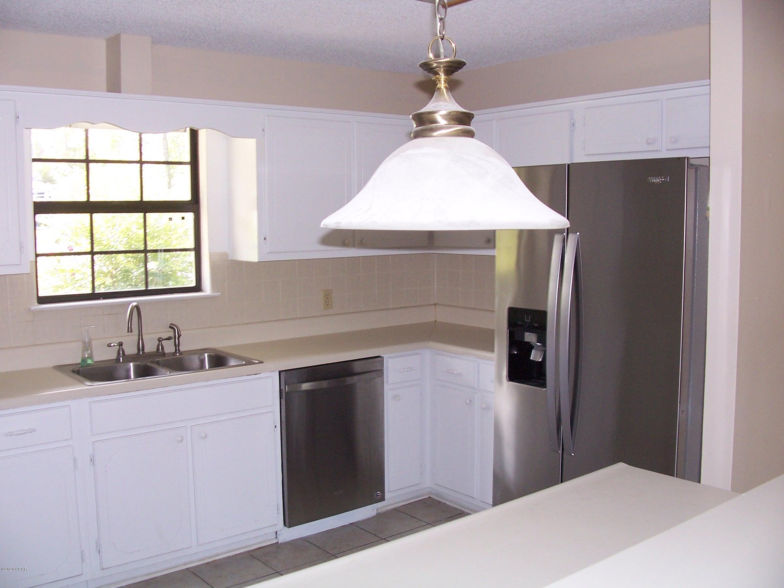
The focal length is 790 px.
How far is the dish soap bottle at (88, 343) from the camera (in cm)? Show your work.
Edge pixels: (87, 326), (87, 366)
Physical span ≈ 18.8 cm
Span in pixels = 366 − 326 = 40 px
Distance = focal length × physical span ÷ span in pixels = 790 × 18.8 ÷ 40 = 371.3 cm
